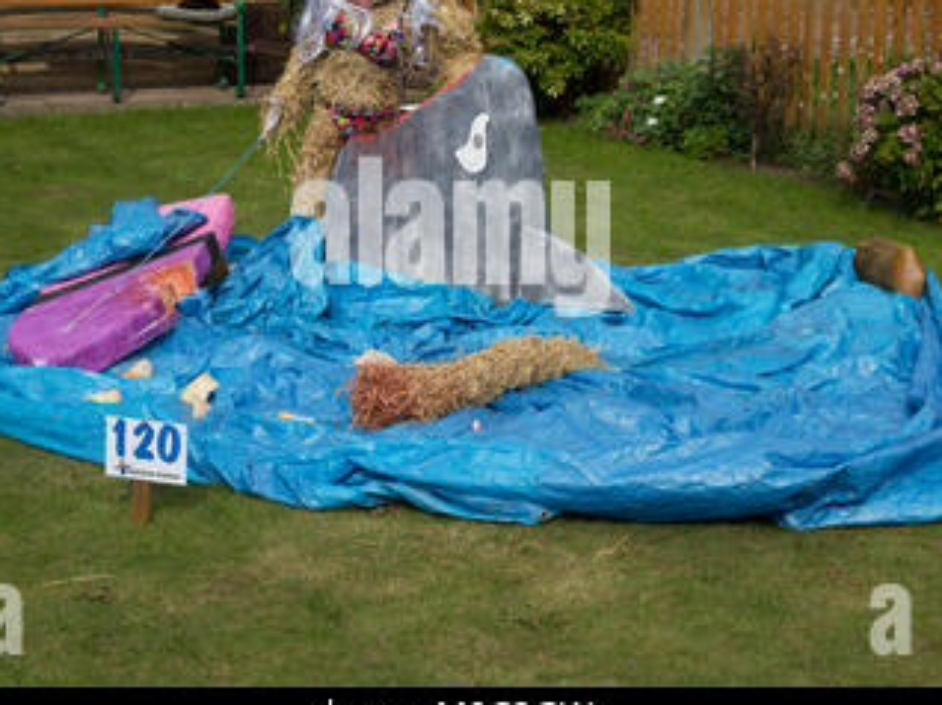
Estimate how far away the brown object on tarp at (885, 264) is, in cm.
678.5
